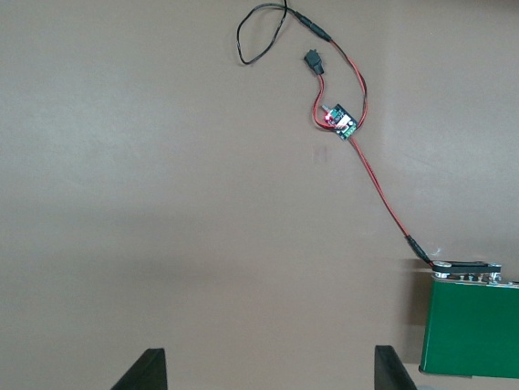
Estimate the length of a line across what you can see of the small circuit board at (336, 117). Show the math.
Actual size ≈ 6.0 cm
Opposite edges: (326, 107), (352, 133)
Size in pixels = sqrt((352 - 326)^2 + (133 - 107)^2) = 37 px
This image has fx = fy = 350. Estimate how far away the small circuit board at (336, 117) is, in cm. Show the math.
Distance from the camera = focal length * actual size / size in pixels = 350 * 6.0 / 37 = 56.8 cm
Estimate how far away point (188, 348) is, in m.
0.617
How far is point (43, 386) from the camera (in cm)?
62.0
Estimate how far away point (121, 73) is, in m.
0.556
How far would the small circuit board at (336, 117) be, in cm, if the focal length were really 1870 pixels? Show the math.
Distance from the camera = focal length * actual size / size in pixels = 1870 * 6.0 / 37 = 303.2 cm
